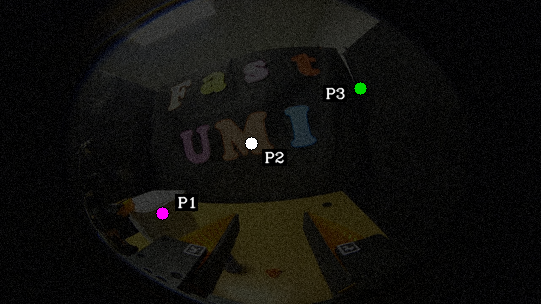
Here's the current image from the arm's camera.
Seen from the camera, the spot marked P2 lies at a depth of 34.1 inches.
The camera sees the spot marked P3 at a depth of 25.8 inches.
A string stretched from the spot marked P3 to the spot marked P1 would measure 49.7 inches.
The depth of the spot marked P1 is 10.0 inches.
